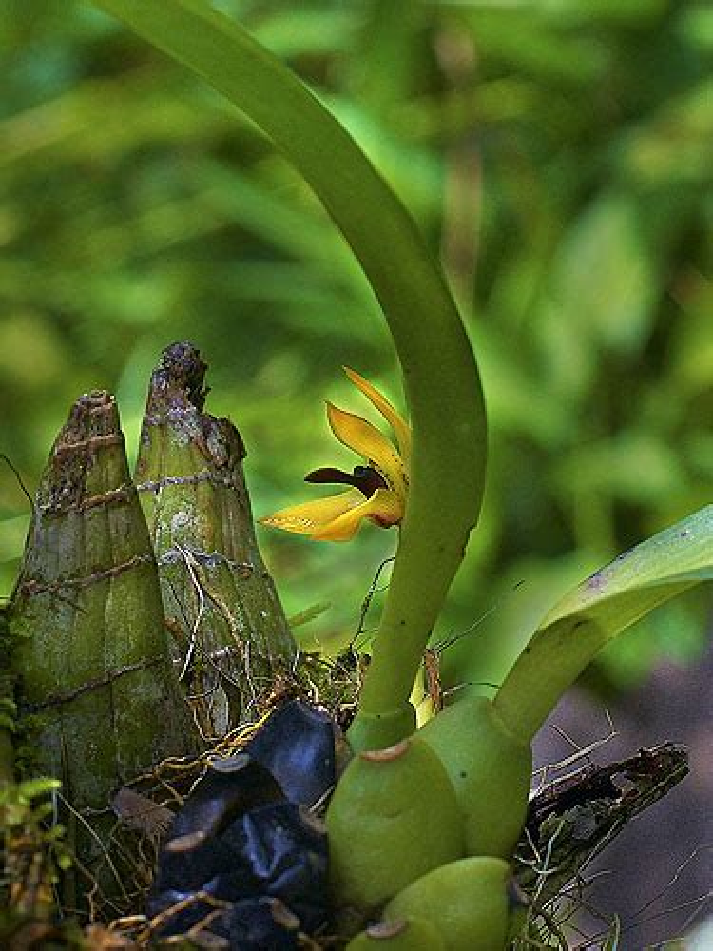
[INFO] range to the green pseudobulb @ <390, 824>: 520 millimeters
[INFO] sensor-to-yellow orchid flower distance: 570 millimeters
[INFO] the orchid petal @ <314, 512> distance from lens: 576 millimeters
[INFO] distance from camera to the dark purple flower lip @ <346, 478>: 582 millimeters
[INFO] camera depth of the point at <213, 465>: 643 millimeters
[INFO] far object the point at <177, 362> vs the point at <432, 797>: The point at <177, 362>
